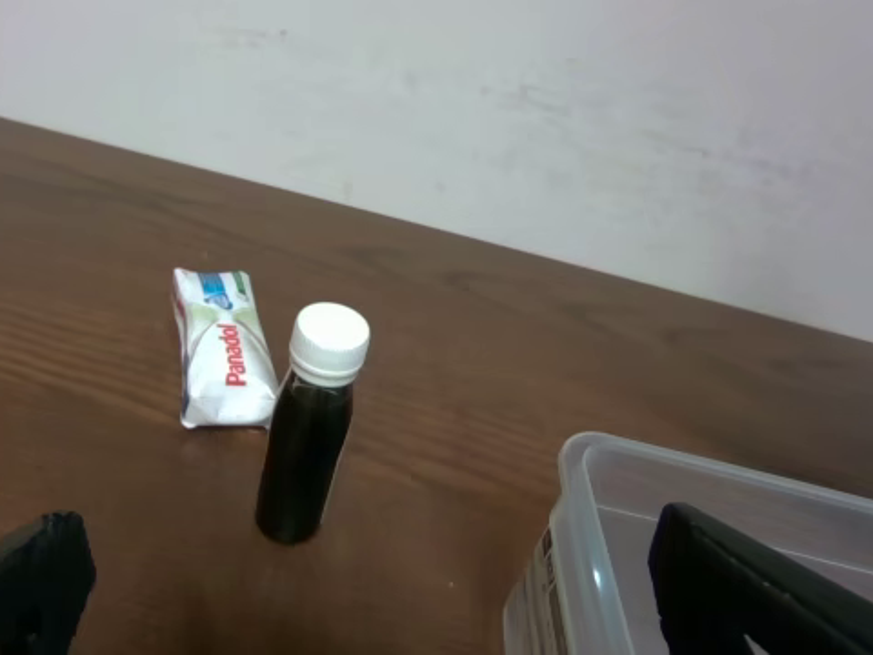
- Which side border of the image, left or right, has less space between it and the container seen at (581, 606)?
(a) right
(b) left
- (a)
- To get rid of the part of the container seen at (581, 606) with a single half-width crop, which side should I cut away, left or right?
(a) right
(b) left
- (a)
